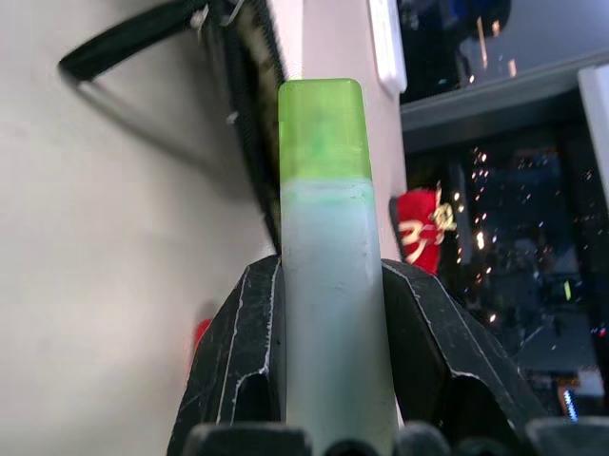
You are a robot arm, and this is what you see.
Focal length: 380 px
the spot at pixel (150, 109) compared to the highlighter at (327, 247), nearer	highlighter at (327, 247)
